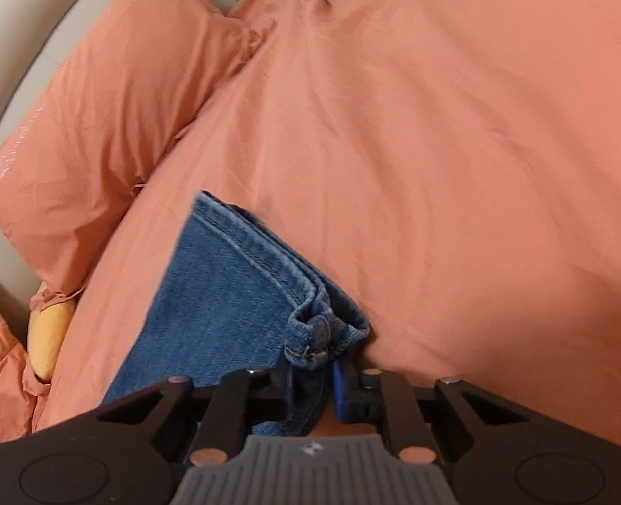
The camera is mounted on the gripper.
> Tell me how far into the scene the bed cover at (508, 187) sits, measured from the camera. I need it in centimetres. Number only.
14.2
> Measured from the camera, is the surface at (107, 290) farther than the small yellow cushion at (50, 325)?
no
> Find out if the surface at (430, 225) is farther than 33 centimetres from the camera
no
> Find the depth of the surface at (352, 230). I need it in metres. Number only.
0.192
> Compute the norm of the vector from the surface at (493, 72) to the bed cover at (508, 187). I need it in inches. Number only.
3.4
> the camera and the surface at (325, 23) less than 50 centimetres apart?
yes
